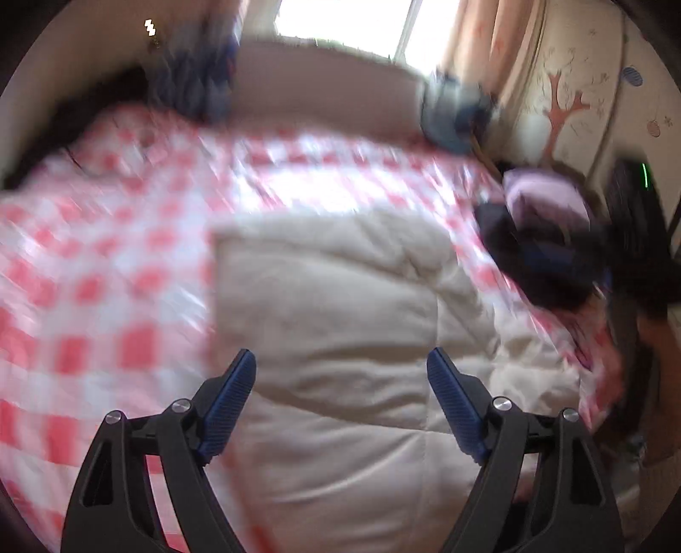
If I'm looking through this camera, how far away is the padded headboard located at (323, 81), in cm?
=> ~90.5 cm
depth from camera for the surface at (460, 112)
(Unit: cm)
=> ~107.7 cm
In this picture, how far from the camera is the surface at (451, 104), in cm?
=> ~104.8 cm
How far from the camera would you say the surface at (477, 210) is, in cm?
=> ~77.5 cm
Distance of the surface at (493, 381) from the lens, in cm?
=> ~28.9 cm
